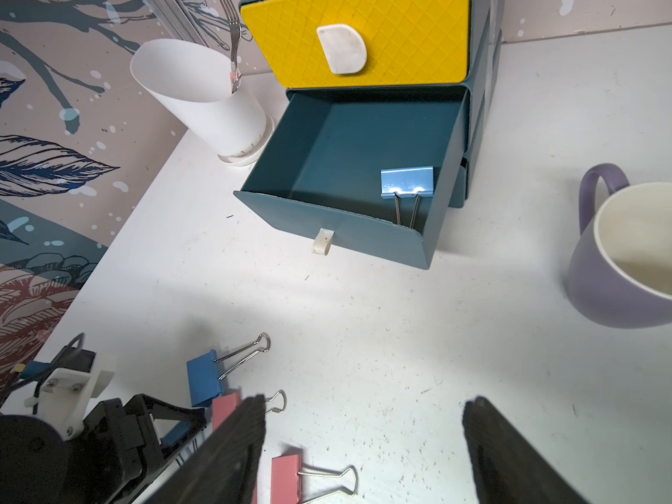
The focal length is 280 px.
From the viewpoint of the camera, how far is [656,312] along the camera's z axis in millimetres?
164

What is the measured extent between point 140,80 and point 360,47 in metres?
0.353

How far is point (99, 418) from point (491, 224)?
1.302 feet

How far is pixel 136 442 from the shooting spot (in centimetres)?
22.9

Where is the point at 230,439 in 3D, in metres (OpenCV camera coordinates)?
(-0.027, 0.045, 0.076)

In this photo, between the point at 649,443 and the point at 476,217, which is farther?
the point at 476,217

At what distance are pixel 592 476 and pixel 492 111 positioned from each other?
393 mm

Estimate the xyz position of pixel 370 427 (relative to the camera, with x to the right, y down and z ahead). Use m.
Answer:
(0.034, 0.158, 0.272)

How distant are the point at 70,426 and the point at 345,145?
1.083 feet

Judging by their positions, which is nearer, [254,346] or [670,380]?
[670,380]

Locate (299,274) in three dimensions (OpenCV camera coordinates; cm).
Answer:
(-4.6, 2.8, 38.0)

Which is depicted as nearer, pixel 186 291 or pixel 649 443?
pixel 649 443

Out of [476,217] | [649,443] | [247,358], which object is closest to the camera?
[649,443]

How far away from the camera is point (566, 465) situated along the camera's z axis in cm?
20.8

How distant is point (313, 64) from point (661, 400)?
1.271 ft

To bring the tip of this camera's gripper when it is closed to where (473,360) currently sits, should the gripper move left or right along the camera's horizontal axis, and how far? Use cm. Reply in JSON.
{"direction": "right", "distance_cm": 12.4}

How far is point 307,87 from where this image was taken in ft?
0.911

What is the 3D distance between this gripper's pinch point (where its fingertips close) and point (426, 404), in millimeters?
203

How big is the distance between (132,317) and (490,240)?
20.23 inches

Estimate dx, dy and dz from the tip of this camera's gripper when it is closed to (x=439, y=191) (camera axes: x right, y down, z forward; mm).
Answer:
(70, -93, 114)

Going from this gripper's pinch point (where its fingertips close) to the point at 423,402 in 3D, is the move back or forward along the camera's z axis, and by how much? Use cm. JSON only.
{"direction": "forward", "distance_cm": 16.9}

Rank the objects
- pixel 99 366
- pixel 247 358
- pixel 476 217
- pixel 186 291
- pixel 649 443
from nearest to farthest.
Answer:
pixel 649 443
pixel 99 366
pixel 476 217
pixel 247 358
pixel 186 291

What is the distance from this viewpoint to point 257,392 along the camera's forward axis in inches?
13.02

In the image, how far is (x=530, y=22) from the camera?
1.406 ft

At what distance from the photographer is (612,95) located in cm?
32.3

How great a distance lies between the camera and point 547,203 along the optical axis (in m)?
0.298

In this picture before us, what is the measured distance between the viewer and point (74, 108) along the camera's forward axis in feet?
1.794
